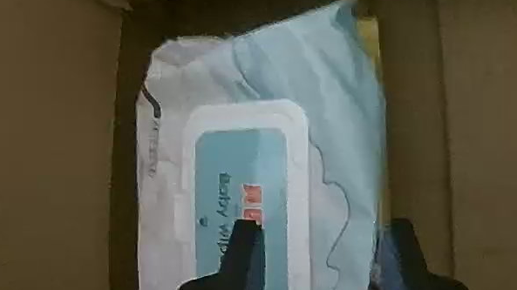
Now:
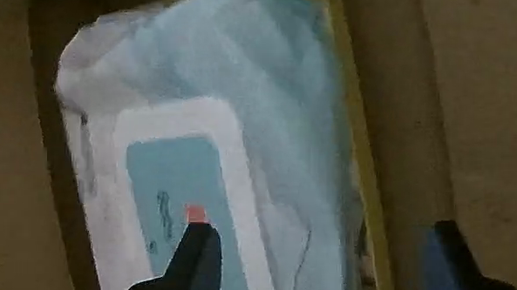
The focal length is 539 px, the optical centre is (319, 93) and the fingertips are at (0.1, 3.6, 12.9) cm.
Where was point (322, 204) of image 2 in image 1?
[365, 191]
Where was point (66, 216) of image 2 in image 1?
[119, 194]
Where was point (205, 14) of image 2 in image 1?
[295, 34]
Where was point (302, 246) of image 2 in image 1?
[341, 225]
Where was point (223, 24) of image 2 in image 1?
[310, 43]
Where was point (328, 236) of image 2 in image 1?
[365, 217]
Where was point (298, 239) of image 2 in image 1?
[339, 220]
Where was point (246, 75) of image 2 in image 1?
[323, 82]
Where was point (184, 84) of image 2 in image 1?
[264, 88]
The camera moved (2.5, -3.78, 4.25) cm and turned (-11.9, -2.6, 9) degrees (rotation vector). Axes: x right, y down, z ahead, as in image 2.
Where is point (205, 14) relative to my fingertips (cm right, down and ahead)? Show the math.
In image 1: (295, 34)
Lens distortion: small
Without the rotation = (295, 34) rotated by (11.9, 2.6, -9) degrees = (301, -80)
Parallax in x = 301 - 205 = 96 px
Pixels from centre = 301 - 319 = -18 px
Depth = (focal length · move right - pixels from centre · move ahead) / parallax = (539 · 2.5 - (-18) · 4.25) / 96 = (1347.5 - (-76.5)) / 96 = 1424 / 96 = 14.8 cm
Right of the camera = (x - centre x) · depth / focal length = (205 - 319) · 14.8 / 539 = -3.1 cm
Down from the camera = (y - centre y) · depth / focal length = (14 - 93) · 14.8 / 539 = -2.2 cm
Offset = (right, down, depth) - fingertips = (-3.1, -2.2, 14.8) - (0.1, 3.6, 12.9) = (-3.2, -5.8, 1.9) cm
Would the fingertips close on that exact spot? no
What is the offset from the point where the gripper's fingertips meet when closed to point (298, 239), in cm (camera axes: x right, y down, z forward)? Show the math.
In image 1: (339, 220)
Lens distortion: small
Without the rotation = (339, 220) rotated by (11.9, 2.6, -9) degrees = (373, 100)
Parallax in y = 100 - 239 = -139 px
Pixels from centre = 100 - 93 = 7 px
Depth = (focal length · move down - pixels from centre · move ahead) / parallax = (539 · (-3.78) - 7 · 4.25) / (-139) = (-2037.42 - 29.75) / (-139) = -2067.17 / (-139) = 14.9 cm
Right of the camera ≈ -0.6 cm
Down from the camera ≈ 4.2 cm
Offset = (right, down, depth) - fingertips = (-0.6, 4.2, 14.9) - (0.1, 3.6, 12.9) = (-0.7, 0.6, 2.0) cm
Would the fingertips close on that exact spot? no
